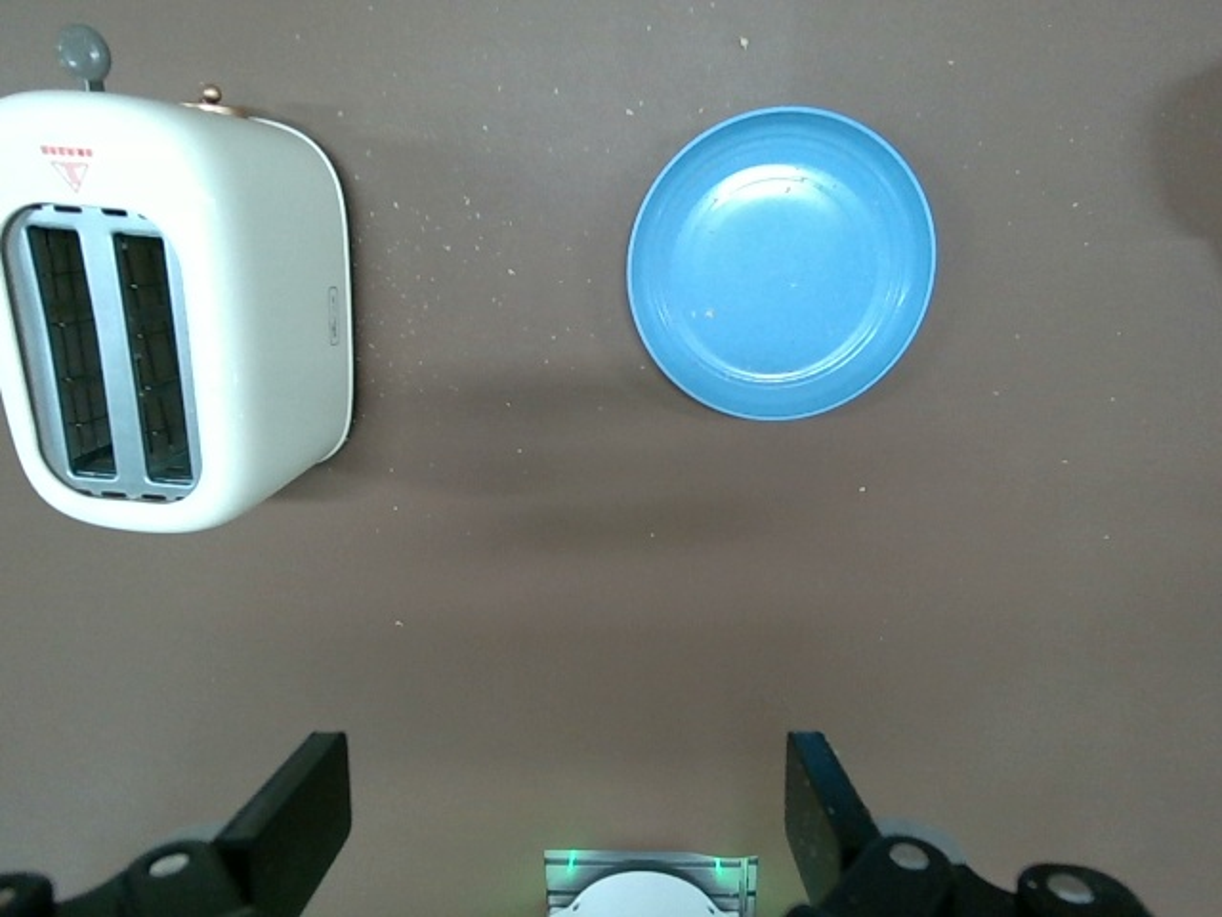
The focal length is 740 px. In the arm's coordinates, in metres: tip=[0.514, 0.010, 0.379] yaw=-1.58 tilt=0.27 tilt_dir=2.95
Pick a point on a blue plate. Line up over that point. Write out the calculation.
Blue plate: pixel (783, 260)
Spot straight below the gripper: (629, 365)
Error right in the image ≈ 0.104 m
Error up in the image ≈ 0.071 m
Image right, in the arm's axes = (cos(yaw), sin(yaw)) = (cos(-1.58), sin(-1.58)) = (-0.009, -1.000)
Image up, in the arm's axes = (-sin(yaw), cos(yaw)) = (1.000, -0.009)
Move = error right × image right + error up × image up = 0.104 × (-0.009, -1.000) + 0.071 × (1.000, -0.009) = (0.070, -0.105) m
New position = tip + move = (0.514, 0.010) + (0.070, -0.105) = (0.584, -0.095) m
Length of the move = √(0.070² + (-0.105)²) = 0.126 m
Lined up to begin with (within 0.02 m)? 0.126 ≥ 0.02, so no
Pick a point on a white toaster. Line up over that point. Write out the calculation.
White toaster: pixel (174, 308)
Spot straight below the gripper: (629, 365)
Error right in the image ≈ -0.218 m
Error up in the image ≈ 0.066 m
Image right, in the arm's axes = (cos(yaw), sin(yaw)) = (cos(-1.58), sin(-1.58)) = (-0.009, -1.000)
Image up, in the arm's axes = (-sin(yaw), cos(yaw)) = (1.000, -0.009)
Move = error right × image right + error up × image up = -0.218 × (-0.009, -1.000) + 0.066 × (1.000, -0.009) = (0.068, 0.217) m
New position = tip + move = (0.514, 0.010) + (0.068, 0.217) = (0.582, 0.227) m
Length of the move = √(0.068² + 0.217²) = 0.227 m
Lined up to begin with (within 0.02 m)? 0.227 ≥ 0.02, so no
